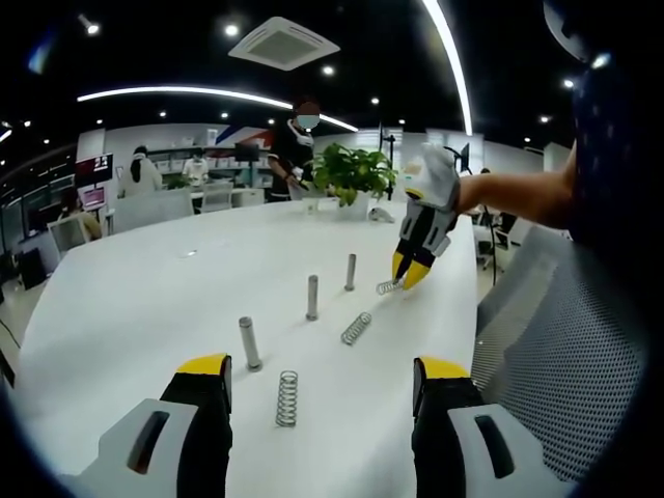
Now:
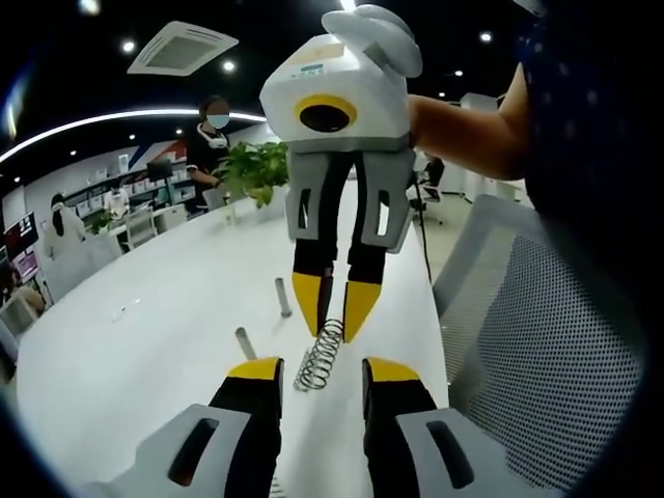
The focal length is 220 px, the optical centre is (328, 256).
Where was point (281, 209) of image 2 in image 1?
[363, 213]
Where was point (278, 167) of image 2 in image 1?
[366, 174]
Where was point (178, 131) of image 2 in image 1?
[271, 121]
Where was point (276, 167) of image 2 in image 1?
[364, 173]
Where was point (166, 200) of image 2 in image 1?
[246, 182]
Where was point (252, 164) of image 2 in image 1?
[343, 165]
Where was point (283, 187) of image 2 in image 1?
[367, 193]
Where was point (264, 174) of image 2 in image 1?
[351, 177]
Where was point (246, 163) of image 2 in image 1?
[337, 163]
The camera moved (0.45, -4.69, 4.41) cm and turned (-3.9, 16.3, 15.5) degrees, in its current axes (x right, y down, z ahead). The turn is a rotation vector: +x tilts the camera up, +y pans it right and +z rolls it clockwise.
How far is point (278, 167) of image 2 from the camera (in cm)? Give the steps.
Same point in image 1: (366, 174)
Lens distortion: too large to triangulate
Depth ≈ 72.2 cm
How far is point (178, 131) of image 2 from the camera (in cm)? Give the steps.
Same point in image 1: (271, 121)
Lens distortion: too large to triangulate
Depth ≈ 319.6 cm
